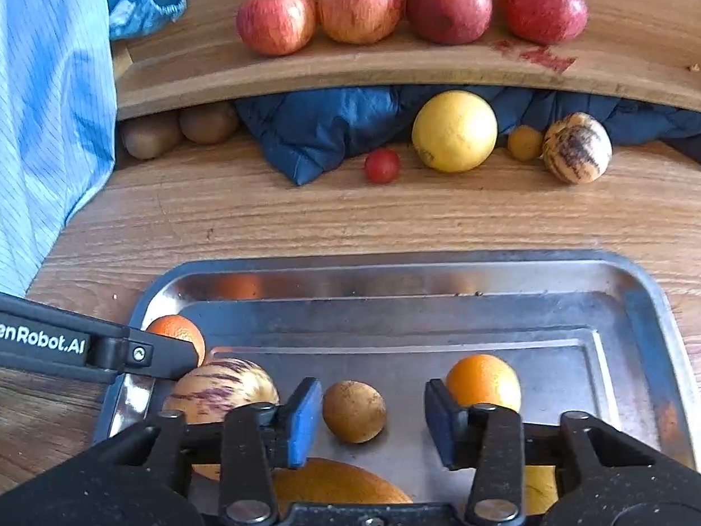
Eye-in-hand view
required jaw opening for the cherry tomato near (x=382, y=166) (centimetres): 2.5
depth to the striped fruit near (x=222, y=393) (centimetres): 15.2
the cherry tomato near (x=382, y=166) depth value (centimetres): 27.2
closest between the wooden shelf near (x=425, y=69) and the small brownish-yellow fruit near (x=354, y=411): small brownish-yellow fruit
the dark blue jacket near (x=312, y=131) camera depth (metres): 0.283
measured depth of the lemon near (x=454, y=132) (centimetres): 24.8
